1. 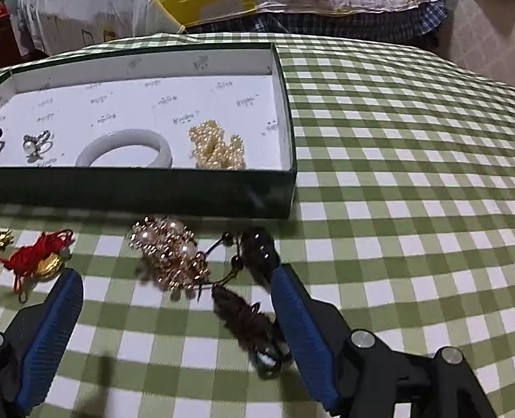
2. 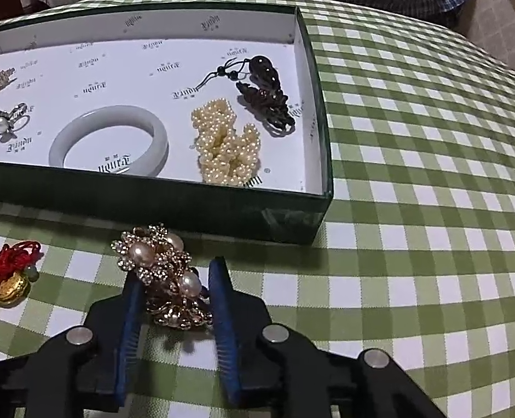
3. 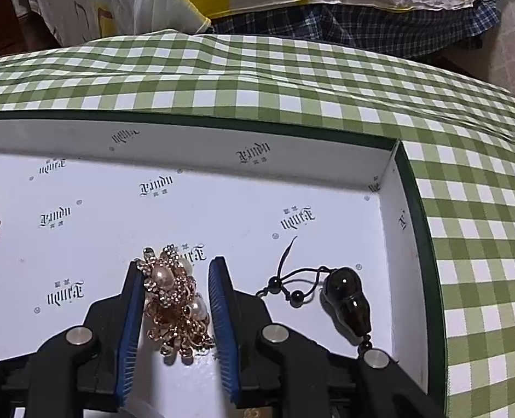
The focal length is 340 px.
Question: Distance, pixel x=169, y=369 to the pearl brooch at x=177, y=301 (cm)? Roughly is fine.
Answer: 3 centimetres.

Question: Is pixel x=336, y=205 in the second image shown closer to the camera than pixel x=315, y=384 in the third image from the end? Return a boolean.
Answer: False

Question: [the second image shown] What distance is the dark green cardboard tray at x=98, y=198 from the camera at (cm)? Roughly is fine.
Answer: 13 centimetres.

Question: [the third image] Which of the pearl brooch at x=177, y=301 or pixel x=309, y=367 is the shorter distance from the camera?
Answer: Pixel x=309, y=367.

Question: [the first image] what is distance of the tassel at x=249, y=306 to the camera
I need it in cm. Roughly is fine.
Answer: 14 centimetres.

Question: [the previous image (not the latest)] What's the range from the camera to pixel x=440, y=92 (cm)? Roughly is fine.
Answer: 26 centimetres.

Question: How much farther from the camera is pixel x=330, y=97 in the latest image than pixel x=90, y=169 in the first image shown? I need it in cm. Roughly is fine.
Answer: 6 centimetres.

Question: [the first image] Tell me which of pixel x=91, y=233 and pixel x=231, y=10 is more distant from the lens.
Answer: Pixel x=231, y=10.

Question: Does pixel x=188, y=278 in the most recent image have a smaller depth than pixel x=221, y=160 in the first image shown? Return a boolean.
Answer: True

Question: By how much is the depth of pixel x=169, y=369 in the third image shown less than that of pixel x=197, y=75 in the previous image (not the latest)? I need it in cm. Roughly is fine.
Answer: 11 centimetres.

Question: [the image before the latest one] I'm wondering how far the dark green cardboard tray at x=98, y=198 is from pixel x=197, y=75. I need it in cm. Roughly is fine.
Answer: 14 centimetres.

